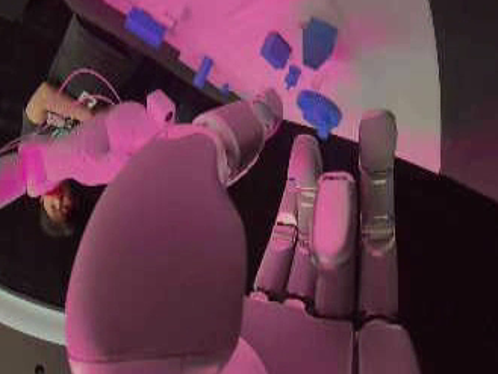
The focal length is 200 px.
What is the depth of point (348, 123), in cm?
22.4
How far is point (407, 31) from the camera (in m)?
0.079
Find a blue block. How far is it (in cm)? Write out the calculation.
Pixel: (274, 50)
Edges: (265, 41), (286, 61)
Apparent span = sqrt((286 - 265)^2 + (61 - 41)^2) = 29 px
Physical span: about 2.1 cm
Depth = focal length * physical span / apparent span = 200 * 2.1 / 29 = 14.5 cm
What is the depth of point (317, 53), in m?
0.118
